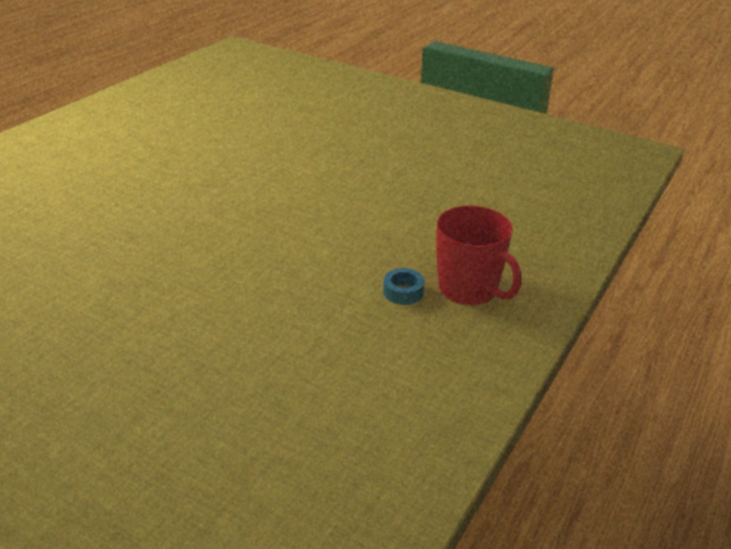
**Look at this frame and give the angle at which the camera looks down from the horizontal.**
Around 36 deg

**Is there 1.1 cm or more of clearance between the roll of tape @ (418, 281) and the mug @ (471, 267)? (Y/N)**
Y

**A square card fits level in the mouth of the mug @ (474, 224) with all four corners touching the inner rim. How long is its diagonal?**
Around 8.6 cm

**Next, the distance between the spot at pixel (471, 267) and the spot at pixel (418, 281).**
Around 7.6 cm

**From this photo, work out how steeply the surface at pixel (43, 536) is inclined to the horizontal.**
Around 0 deg

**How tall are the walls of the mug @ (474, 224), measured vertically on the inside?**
Around 8.7 cm

